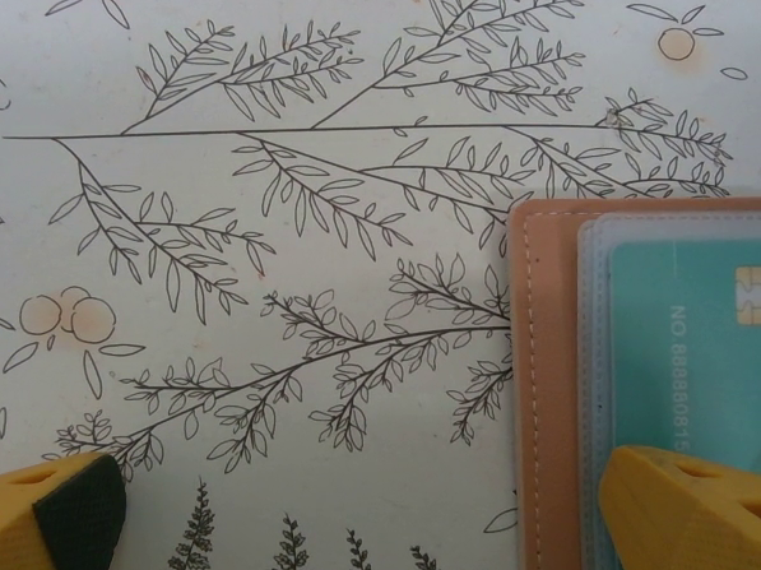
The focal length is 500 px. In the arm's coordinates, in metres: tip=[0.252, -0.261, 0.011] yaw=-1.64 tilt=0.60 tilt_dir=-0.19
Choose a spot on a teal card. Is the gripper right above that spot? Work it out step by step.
Teal card: pixel (688, 352)
Where the gripper would land: (359, 469)
Offset right in the image ≈ 0.063 m
Offset up in the image ≈ 0.020 m
Image right, in the arm's axes = (cos(yaw), sin(yaw)) = (cos(-1.64), sin(-1.64)) = (-0.069, -0.998)
Image up, in the arm's axes = (-sin(yaw), cos(yaw)) = (0.998, -0.069)
Move = offset right * image right + offset up * image up = 0.063 * (-0.069, -0.998) + 0.020 * (0.998, -0.069) = (0.016, -0.064) m
Goal = tip + move = (0.252, -0.261) + (0.016, -0.064) = (0.268, -0.325) m
Length of the move = sqrt(0.016^2 + (-0.064)^2) = 0.066 m
Lined up (within 0.02 m)? 0.066 >= 0.02, so no
